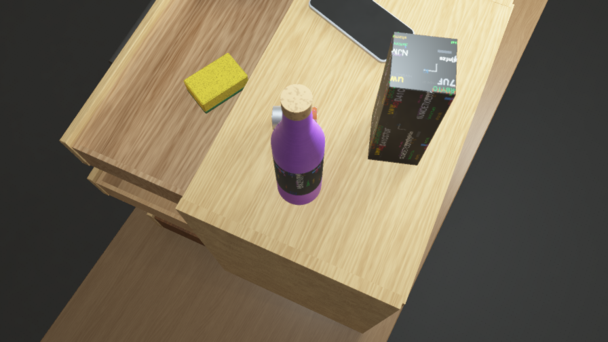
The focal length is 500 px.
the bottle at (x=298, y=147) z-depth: 52.1 cm
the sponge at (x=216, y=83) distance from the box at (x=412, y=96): 39.4 cm
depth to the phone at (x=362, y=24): 76.8 cm
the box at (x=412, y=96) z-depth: 52.8 cm
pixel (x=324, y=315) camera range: 102.4 cm
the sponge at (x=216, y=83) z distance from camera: 82.1 cm
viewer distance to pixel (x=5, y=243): 197.0 cm
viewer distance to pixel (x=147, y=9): 85.8 cm
